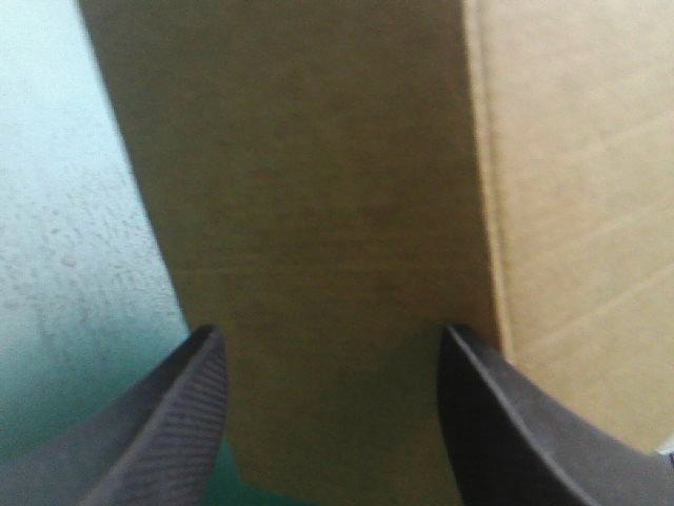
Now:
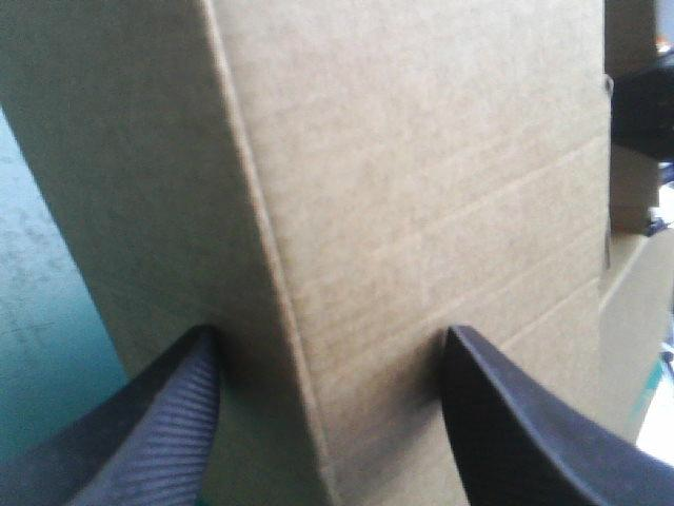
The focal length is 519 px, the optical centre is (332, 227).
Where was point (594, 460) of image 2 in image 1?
on the gripper
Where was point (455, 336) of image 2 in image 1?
on the gripper
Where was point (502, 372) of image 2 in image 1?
on the gripper
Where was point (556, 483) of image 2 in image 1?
on the gripper
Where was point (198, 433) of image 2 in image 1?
on the gripper
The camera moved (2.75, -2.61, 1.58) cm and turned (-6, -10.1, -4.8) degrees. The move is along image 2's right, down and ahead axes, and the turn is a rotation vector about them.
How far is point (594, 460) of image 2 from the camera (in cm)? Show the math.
In image 1: it moves with the camera, so can't triangulate
Depth by eye ≈ 6.8 cm
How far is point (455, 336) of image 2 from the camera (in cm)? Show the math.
In image 1: it moves with the camera, so can't triangulate
Depth by eye ≈ 10.9 cm
